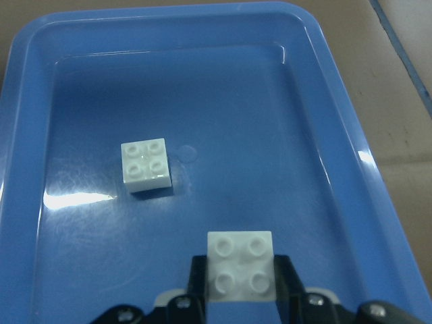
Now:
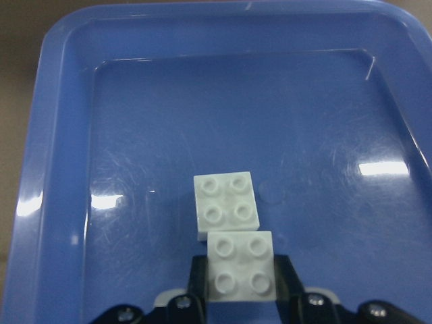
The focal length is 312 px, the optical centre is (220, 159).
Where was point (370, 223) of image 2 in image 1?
[260, 175]
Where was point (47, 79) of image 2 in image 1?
[13, 74]
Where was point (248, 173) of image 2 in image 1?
[163, 139]
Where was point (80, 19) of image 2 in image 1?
[40, 26]
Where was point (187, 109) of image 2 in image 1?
[127, 94]
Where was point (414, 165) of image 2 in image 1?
[302, 131]
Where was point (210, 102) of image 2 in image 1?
[145, 87]
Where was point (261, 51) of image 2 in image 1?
[191, 45]
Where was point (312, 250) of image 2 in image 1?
[213, 195]
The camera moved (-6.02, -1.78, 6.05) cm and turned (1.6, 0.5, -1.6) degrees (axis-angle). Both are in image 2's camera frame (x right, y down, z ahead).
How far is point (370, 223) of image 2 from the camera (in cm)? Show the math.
In image 1: (260, 175)
Lens distortion: small
With the camera's turn undone = (260, 175) rotated by (-1.6, -0.5, 1.6) degrees = (257, 185)
Shift in x = 257 - 370 = -113 px
Pixels from centre = 257 - 220 = 37 px
Depth = (focal length · move right - pixels from centre · move ahead) / shift = (312 · (-6.02) - 37 · 6.05) / (-113) = (-1878.24 - 223.85) / (-113) = -2102.09 / (-113) = 18.6 cm
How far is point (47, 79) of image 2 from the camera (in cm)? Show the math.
In image 1: (13, 74)
Lens distortion: small
With the camera's turn undone = (13, 74) rotated by (-1.6, -0.5, 1.6) degrees = (13, 77)
Shift in x = 13 - 47 = -34 px
Pixels from centre = 13 - 220 = -207 px
Depth = (focal length · move right - pixels from centre · move ahead) / shift = (312 · (-6.02) - (-207) · 6.05) / (-34) = (-1878.24 - (-1252.35)) / (-34) = -625.89 / (-34) = 18.4 cm
